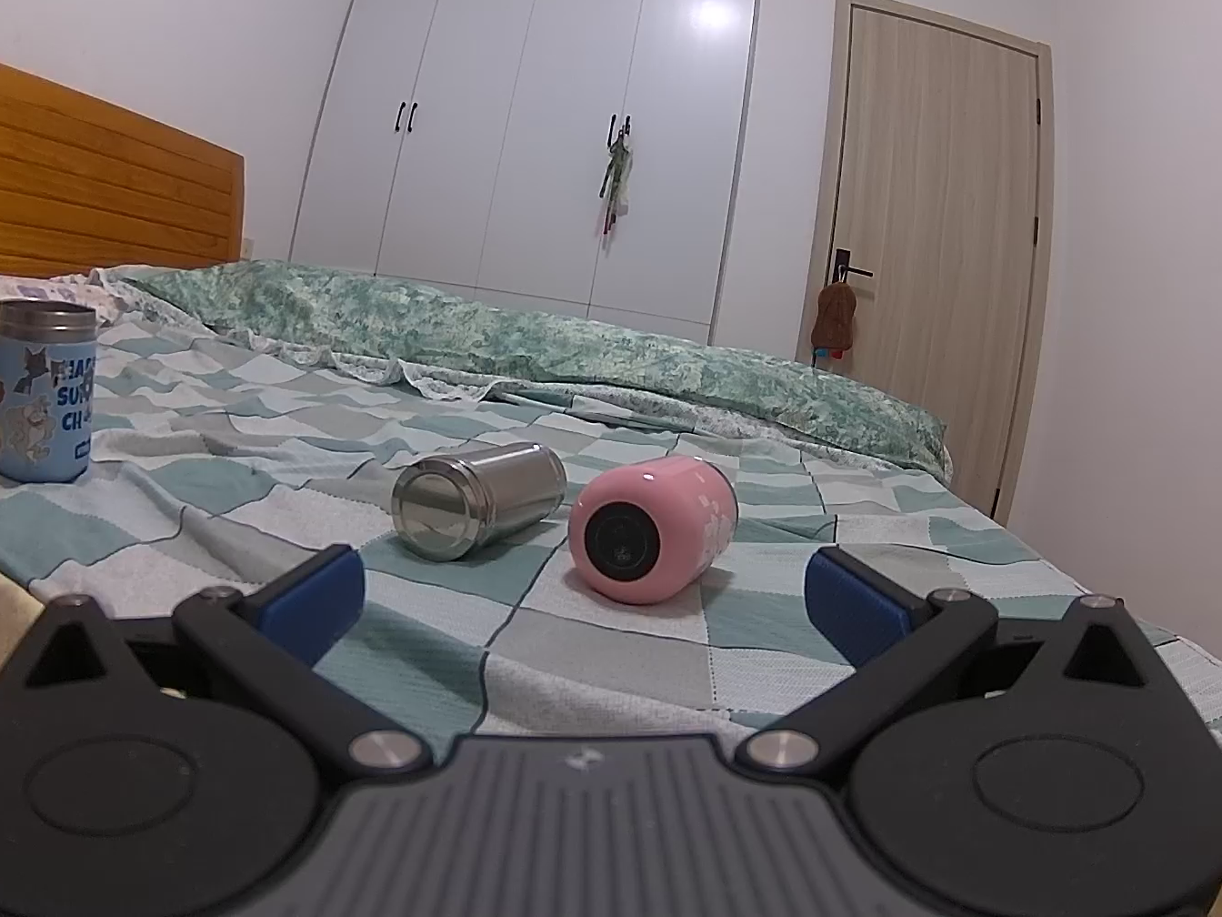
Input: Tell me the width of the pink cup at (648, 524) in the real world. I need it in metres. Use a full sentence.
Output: Side to side, the width of the pink cup at (648, 524) is about 0.078 m.
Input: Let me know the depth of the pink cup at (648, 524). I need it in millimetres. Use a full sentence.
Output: Looking through the camera, the pink cup at (648, 524) is about 367 mm away.
